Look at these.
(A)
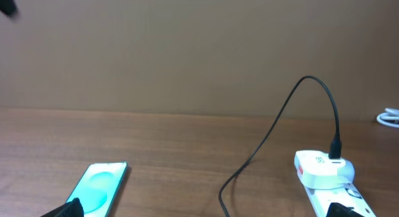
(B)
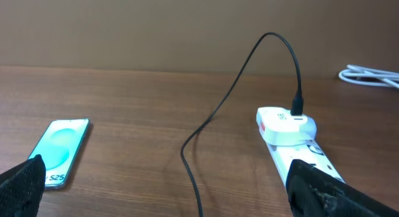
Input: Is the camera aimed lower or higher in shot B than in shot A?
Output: lower
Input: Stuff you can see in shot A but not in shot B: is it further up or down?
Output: up
